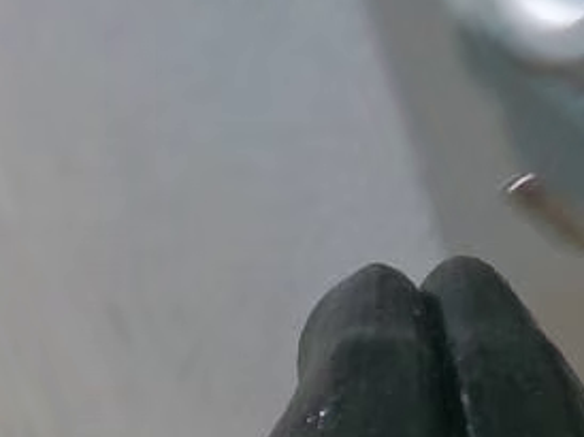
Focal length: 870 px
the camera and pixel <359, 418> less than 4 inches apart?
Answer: yes
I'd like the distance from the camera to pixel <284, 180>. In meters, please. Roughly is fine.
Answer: 0.21
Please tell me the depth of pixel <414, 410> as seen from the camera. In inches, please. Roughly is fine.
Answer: 3
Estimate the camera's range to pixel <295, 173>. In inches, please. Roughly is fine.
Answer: 8
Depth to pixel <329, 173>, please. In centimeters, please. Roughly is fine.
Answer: 19
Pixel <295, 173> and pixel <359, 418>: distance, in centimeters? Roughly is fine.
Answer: 14
